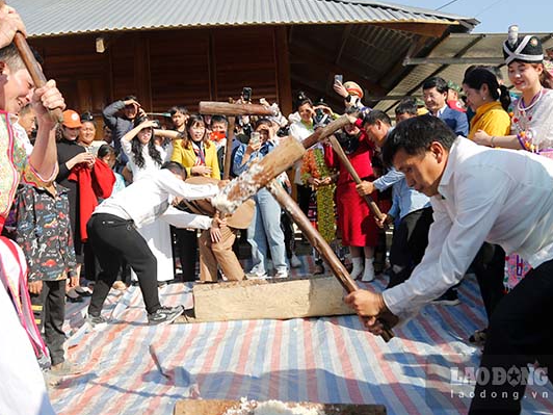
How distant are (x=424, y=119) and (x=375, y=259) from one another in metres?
4.22

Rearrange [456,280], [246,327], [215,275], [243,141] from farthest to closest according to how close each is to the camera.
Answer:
[243,141]
[215,275]
[246,327]
[456,280]

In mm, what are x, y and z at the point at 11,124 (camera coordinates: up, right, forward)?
(373, -1184, 2476)

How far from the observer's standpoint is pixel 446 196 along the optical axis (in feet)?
7.89

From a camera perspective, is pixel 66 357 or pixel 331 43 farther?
pixel 331 43

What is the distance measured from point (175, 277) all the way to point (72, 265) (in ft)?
10.4

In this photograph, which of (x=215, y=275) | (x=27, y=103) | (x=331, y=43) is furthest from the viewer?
(x=331, y=43)

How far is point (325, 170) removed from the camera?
6.45m

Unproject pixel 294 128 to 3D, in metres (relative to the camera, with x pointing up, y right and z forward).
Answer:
(0.96, 0.22, 6.72)

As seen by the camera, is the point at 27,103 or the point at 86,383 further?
the point at 86,383

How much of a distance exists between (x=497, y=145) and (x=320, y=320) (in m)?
2.07

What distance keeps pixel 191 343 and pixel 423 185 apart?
2.68 metres

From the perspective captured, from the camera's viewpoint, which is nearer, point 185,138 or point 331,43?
point 185,138

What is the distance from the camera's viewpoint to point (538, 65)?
349cm

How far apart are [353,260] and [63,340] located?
317 centimetres

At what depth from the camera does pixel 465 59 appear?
10.5 metres

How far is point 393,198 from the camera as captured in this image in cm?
561

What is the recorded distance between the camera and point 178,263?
25.5 ft

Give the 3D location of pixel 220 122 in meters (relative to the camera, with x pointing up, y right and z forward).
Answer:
(1.28, -0.83, 8.27)

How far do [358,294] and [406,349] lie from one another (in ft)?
5.70

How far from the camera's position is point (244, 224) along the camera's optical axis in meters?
6.08

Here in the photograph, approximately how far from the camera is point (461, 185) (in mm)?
2244

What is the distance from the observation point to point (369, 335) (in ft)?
13.9
